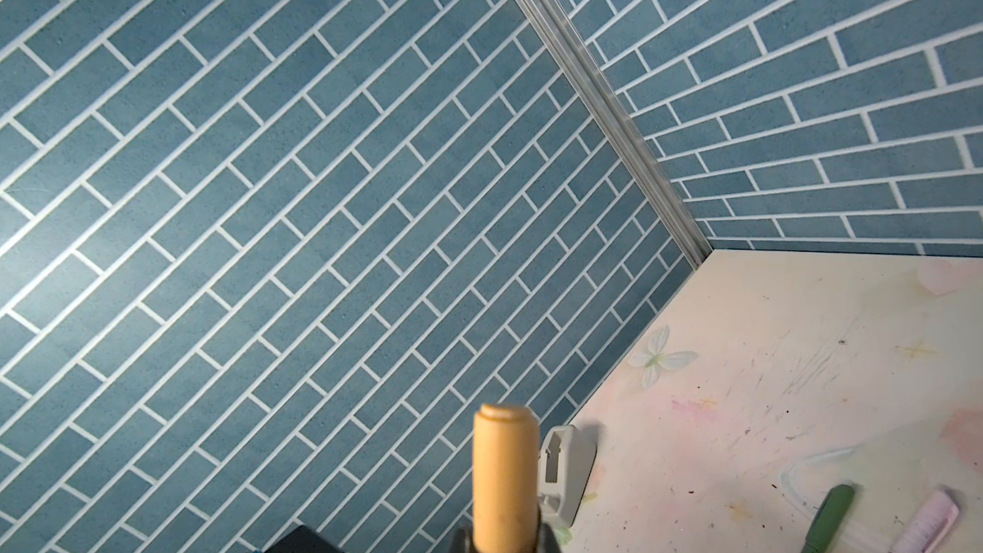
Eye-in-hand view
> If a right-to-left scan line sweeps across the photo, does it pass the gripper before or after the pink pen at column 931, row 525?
after
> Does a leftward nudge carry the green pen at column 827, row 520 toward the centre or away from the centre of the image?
toward the centre
